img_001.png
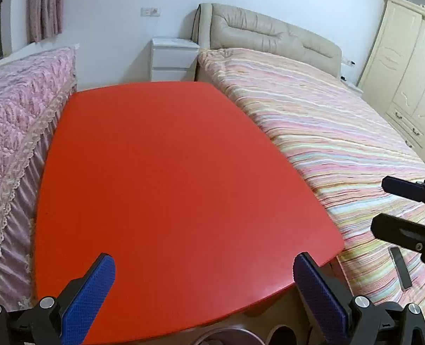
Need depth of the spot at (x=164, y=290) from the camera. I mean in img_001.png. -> approx. 23.8 cm
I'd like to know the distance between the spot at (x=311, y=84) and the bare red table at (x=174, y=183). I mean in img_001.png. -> approx. 153.4 cm
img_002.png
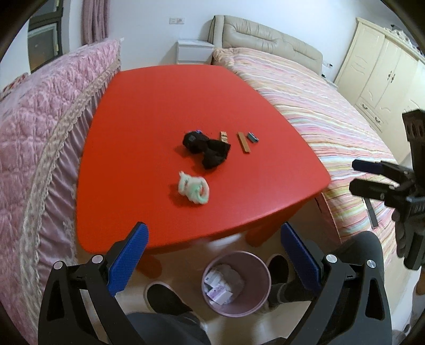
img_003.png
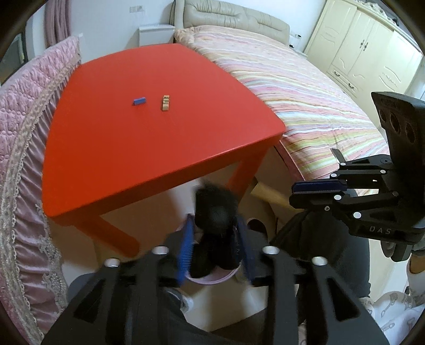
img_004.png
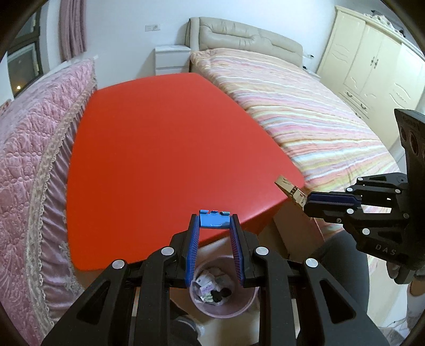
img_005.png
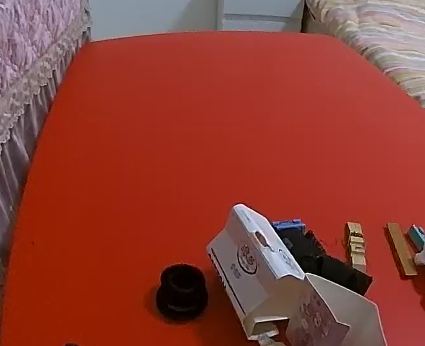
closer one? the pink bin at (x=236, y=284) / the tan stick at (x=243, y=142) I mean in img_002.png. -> the tan stick
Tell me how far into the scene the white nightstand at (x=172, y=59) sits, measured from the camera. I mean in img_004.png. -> approx. 124.2 cm
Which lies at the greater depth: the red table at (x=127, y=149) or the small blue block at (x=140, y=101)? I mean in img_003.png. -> the small blue block
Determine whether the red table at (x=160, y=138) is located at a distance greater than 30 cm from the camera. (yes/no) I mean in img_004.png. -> yes
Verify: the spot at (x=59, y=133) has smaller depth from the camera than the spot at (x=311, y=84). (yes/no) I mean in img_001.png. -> yes
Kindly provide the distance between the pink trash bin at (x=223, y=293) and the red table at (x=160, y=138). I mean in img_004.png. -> approx. 59.0 cm
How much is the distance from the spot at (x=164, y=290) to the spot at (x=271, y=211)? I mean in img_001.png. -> approx. 22.7 cm
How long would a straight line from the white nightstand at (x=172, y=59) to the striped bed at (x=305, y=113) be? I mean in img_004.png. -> approx. 132.2 cm
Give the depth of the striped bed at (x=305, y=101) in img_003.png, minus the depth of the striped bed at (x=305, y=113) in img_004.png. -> -12.3 cm
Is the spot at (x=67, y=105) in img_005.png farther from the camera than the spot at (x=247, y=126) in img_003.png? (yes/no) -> yes
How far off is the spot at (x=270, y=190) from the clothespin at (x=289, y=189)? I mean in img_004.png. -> approx. 17.1 cm
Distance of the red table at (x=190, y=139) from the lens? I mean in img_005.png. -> approx. 43.5 cm
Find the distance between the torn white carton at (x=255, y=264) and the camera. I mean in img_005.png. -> approx. 23.1 cm
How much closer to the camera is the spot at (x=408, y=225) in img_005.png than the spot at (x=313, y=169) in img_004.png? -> 14.5 cm
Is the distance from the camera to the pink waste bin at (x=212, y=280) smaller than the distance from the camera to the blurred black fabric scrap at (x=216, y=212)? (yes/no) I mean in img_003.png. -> no
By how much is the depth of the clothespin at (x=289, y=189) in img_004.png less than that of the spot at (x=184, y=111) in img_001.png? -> 42.9 cm
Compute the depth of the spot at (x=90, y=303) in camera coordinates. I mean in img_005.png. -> approx. 26.5 cm
